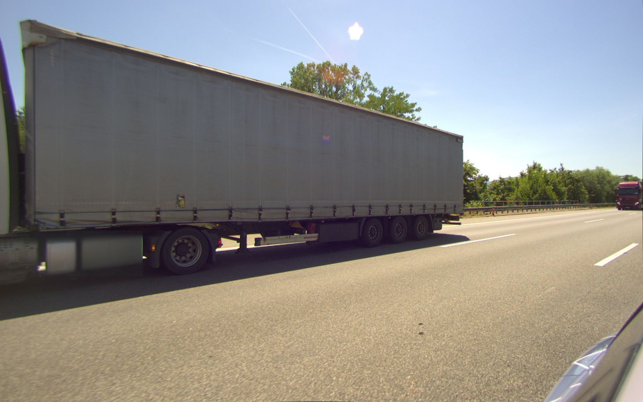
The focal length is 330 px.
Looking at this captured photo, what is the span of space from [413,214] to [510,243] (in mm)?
3067

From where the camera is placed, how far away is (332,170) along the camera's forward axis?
8.98 m

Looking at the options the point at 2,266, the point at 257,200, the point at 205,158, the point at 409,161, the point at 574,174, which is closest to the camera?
the point at 2,266

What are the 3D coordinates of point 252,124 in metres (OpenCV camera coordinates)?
(-1.45, -1.57, 7.44)

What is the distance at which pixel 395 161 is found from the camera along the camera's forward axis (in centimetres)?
1075

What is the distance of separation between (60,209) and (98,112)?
191 centimetres

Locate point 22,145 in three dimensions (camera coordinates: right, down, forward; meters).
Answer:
(-4.43, -0.75, 5.00)

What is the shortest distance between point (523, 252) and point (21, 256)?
10.6 m

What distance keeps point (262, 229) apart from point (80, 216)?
11.9ft

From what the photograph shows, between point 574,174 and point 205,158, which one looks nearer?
point 205,158

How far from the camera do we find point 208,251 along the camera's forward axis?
7.13 m

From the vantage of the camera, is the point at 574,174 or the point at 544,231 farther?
the point at 574,174

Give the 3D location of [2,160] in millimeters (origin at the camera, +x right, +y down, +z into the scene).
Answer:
(-4601, -518, 4865)

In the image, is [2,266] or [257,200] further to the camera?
[257,200]

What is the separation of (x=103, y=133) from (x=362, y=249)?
6559 millimetres

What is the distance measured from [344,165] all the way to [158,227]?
4935 millimetres

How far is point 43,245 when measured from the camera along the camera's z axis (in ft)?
17.0

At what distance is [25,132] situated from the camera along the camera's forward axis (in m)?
5.04

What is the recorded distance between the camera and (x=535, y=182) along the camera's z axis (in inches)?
1956

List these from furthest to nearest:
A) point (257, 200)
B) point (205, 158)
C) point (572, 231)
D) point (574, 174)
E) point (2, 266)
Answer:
point (574, 174), point (572, 231), point (257, 200), point (205, 158), point (2, 266)

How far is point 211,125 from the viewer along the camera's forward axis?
6.82 metres

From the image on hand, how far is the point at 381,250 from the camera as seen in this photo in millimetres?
9083

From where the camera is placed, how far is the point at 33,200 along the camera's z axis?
16.6 ft
